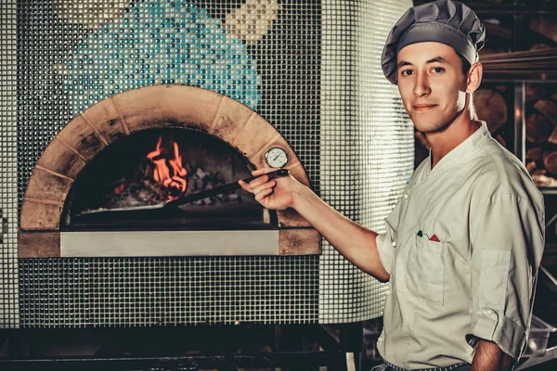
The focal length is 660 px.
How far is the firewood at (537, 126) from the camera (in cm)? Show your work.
Endpoints: (538, 113), (538, 143)
Real span ≈ 29.7 cm
Apparent span = 143 − 113 = 30 px
Depth = focal length × real span ÷ apparent span = 660 × 29.7 ÷ 30 = 653.4 cm
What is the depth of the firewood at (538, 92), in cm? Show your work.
Endpoints: (525, 92), (548, 92)
Real span ≈ 23.4 cm
Apparent span = 548 − 525 = 23 px
Depth = focal length × real span ÷ apparent span = 660 × 23.4 ÷ 23 = 671.5 cm
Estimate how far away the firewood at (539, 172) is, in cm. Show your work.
Endpoints: (529, 172), (547, 171)
Real span ≈ 16.9 cm
Apparent span = √((547 − 529)² + (172 − 171)²) = 18 px
Depth = focal length × real span ÷ apparent span = 660 × 16.9 ÷ 18 = 619.7 cm
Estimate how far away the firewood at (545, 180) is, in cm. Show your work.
Endpoints: (533, 180), (556, 180)
Real span ≈ 23.5 cm
Apparent span = 556 − 533 = 23 px
Depth = focal length × real span ÷ apparent span = 660 × 23.5 ÷ 23 = 674.3 cm
